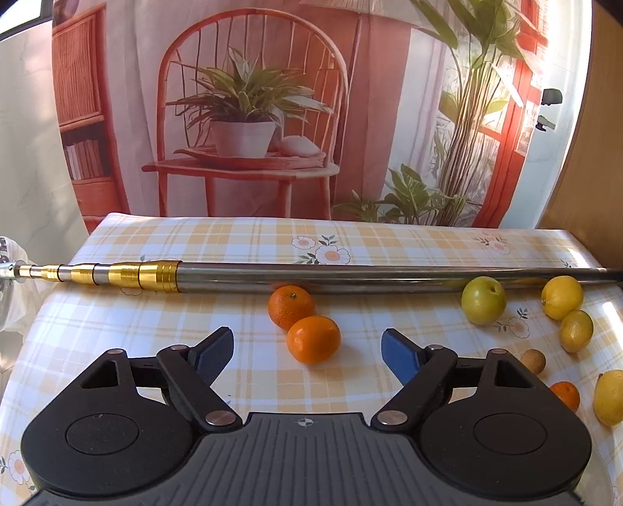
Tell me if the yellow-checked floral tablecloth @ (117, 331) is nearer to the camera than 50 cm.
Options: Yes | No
Yes

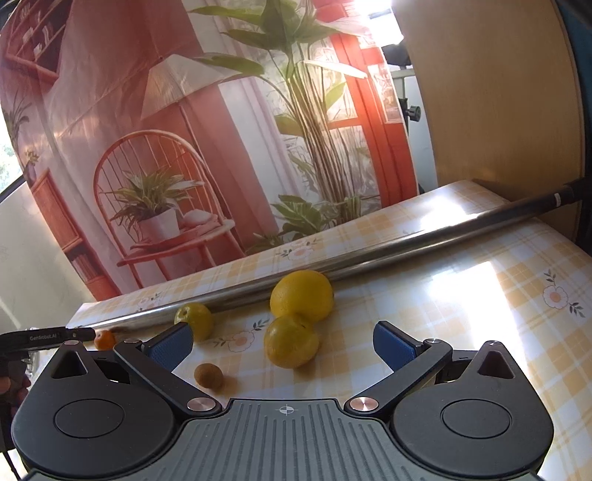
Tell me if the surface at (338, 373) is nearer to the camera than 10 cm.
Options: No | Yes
No

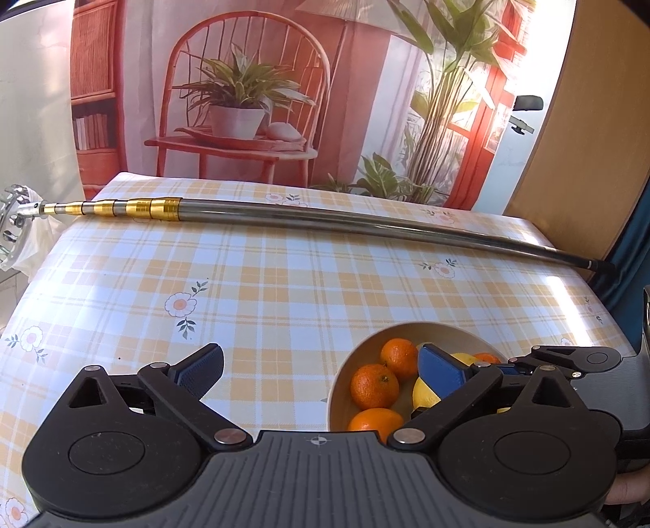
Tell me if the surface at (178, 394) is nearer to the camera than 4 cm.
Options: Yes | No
No

